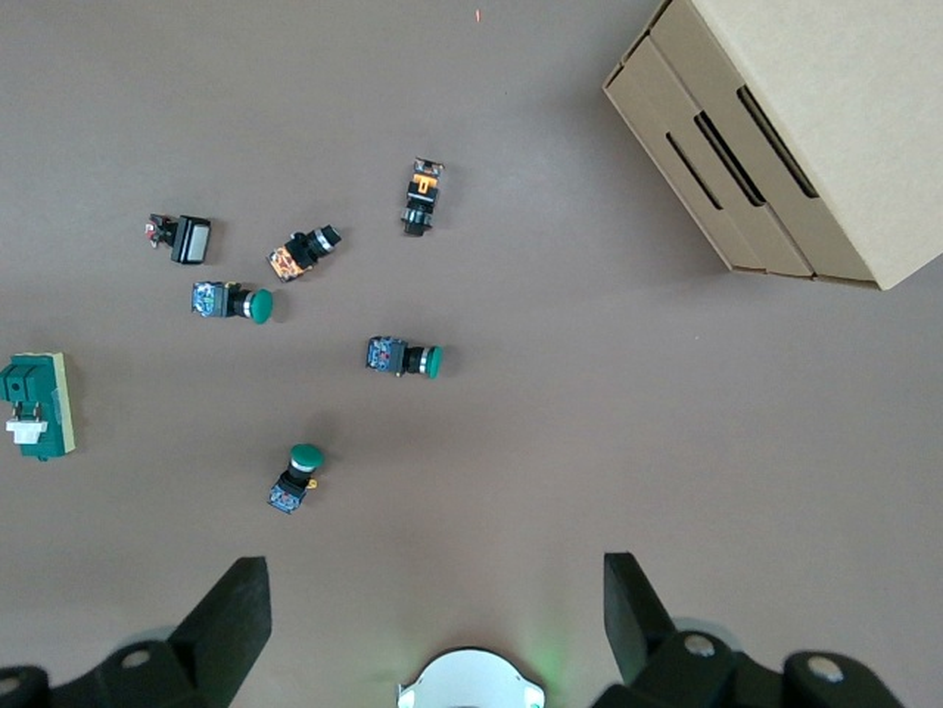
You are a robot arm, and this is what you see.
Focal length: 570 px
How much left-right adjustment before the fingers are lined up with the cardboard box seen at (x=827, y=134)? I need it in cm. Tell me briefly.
That's 23.6 cm to the right.
